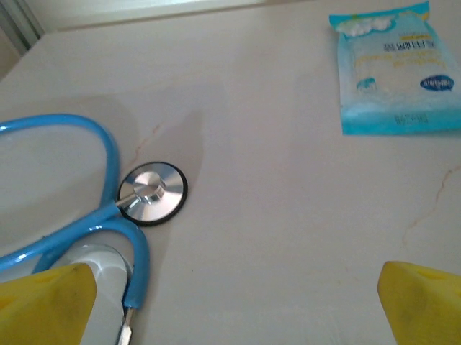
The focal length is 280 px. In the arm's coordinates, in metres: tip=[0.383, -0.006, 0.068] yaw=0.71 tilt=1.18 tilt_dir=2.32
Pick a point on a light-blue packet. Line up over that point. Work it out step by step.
Light-blue packet: at (396, 72)
Spot straight below the gripper: (246, 322)
Gap right in the picture: about 0.132 m
Gap up in the picture: about 0.181 m
Picture right, in the arm's axes = (cos(yaw), sin(yaw)) = (cos(0.71), sin(0.71)) = (0.758, 0.652)
Picture up, in the arm's axes = (-sin(yaw), cos(yaw)) = (-0.652, 0.758)
Move = gap right * picture right + gap up * picture up = 0.132 * (0.758, 0.652) + 0.181 * (-0.652, 0.758) = (-0.018, 0.223) m
Goal = tip + move = (0.383, -0.006) + (-0.018, 0.223) = (0.365, 0.217) m
Distance to move = sqrt((-0.018)^2 + 0.223^2) = 0.224 m
Lined up before the move (within 0.02 m)? 0.224 >= 0.02, so no
